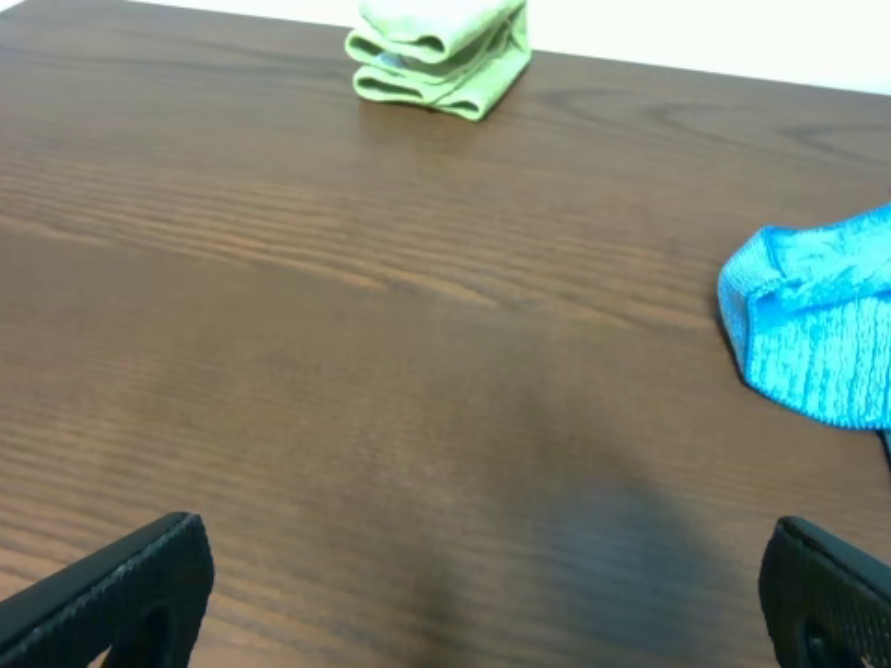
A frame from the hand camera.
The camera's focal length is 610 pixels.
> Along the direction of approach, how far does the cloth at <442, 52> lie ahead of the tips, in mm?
Still 402 mm.
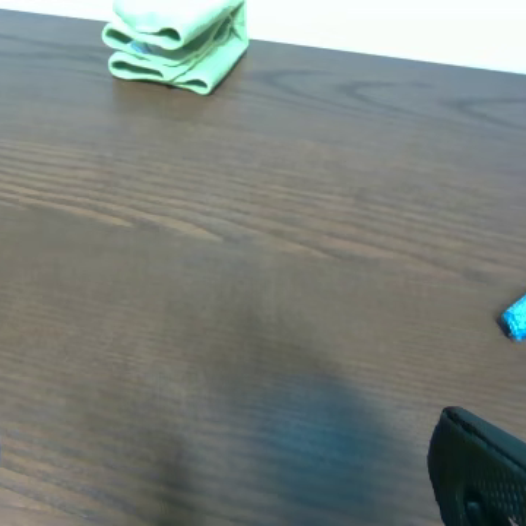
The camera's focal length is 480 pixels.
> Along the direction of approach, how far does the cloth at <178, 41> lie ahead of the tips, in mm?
Still 401 mm.
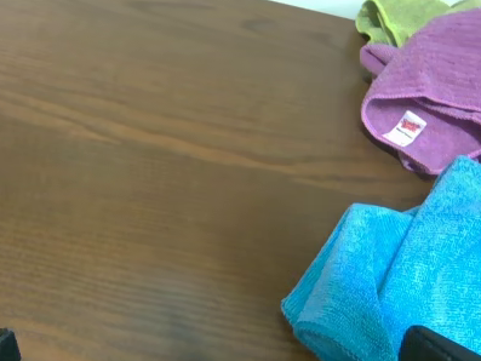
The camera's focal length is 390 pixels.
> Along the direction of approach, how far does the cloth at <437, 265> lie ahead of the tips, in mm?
Still 115 mm.
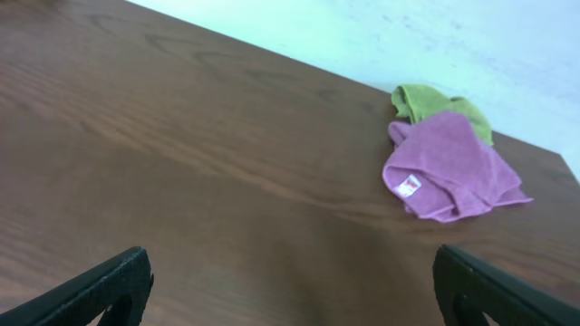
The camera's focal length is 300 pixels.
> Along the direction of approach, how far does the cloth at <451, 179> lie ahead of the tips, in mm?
Still 289 mm.
